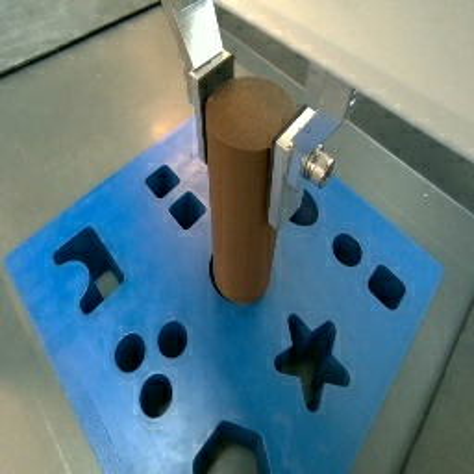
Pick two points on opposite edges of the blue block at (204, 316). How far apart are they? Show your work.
Real size ≈ 24.8 cm
Edge pixels: (34, 235), (380, 401)
Size in pixels = √((380 - 34)² + (401 - 235)²) = 384 px
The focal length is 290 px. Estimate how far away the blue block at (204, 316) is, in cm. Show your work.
Distance from the camera = focal length · real size / size in pixels = 290 · 24.8 / 384 = 18.7 cm
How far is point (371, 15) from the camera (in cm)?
6.9
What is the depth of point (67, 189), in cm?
29.7
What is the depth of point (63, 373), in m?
0.17
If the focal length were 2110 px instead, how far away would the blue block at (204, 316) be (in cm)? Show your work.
Distance from the camera = focal length · real size / size in pixels = 2110 · 24.8 / 384 = 136.3 cm
